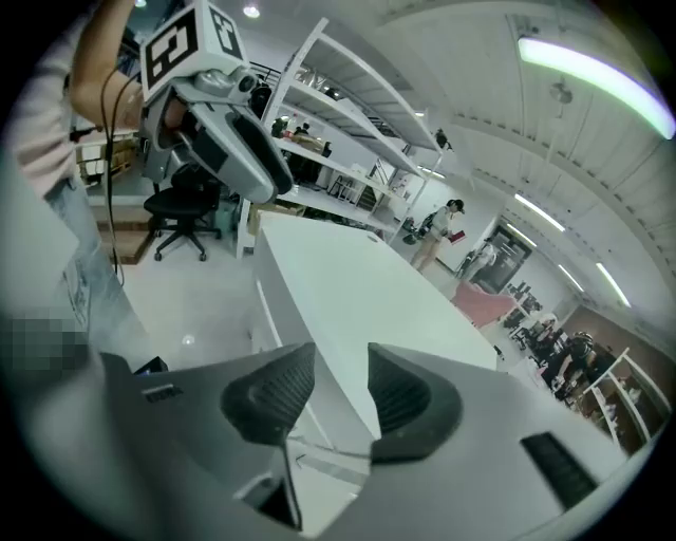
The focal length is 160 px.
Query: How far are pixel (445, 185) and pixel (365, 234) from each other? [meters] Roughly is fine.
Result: Approx. 6.12 m.
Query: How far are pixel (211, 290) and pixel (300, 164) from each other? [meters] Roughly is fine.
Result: Approx. 2.79 m.
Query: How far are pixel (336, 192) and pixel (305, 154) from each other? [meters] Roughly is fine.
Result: Approx. 3.90 m.
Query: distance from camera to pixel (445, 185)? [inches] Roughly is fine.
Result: Approx. 190 in.
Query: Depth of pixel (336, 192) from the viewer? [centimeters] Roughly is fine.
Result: Approx. 471 cm.
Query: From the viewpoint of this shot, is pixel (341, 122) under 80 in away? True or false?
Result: True.
